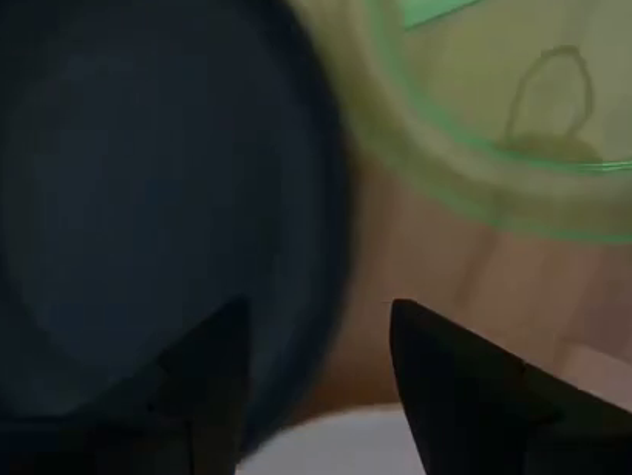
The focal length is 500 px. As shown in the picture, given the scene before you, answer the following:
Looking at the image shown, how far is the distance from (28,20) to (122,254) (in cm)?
10.1

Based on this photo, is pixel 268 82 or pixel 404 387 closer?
pixel 404 387

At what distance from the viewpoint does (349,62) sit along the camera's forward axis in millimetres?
155

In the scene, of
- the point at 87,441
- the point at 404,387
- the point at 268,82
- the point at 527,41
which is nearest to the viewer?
the point at 87,441

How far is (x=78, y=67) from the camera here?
19.0 cm

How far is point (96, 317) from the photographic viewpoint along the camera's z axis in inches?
7.61

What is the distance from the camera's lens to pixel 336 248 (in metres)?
0.156

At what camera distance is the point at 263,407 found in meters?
0.165

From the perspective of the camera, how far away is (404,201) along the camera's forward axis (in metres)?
0.152

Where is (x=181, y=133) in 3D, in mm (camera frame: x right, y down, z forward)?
(-48, -37, 176)

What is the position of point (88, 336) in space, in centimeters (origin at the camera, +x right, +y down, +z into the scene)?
(-9.1, 4.0, 19.5)

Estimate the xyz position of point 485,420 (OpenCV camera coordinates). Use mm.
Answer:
(23, 25, 69)

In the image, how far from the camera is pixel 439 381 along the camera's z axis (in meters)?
0.082

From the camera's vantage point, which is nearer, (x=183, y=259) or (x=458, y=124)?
(x=458, y=124)

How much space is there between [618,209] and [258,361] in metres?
0.114

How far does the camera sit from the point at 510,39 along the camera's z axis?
0.140 m

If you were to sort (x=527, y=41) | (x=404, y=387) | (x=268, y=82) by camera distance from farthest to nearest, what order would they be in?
(x=268, y=82) > (x=527, y=41) > (x=404, y=387)

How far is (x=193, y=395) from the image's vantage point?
0.063 m

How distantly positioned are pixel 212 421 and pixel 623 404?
0.393 feet

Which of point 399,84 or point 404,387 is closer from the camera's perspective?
point 404,387

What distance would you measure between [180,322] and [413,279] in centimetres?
8.6

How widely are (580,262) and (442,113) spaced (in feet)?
0.181

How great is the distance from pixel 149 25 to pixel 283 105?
63 millimetres
